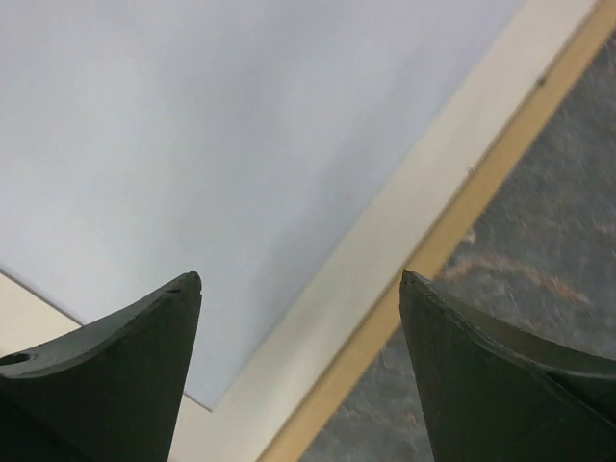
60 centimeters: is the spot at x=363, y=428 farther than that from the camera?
No

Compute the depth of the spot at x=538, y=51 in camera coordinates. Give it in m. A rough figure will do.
0.26 meters

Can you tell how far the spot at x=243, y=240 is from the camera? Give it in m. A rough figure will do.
0.23 meters

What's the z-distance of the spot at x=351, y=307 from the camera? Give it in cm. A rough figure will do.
24 centimeters

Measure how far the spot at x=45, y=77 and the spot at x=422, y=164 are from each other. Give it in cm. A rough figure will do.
21 centimeters

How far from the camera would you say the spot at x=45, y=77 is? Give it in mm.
203 millimeters

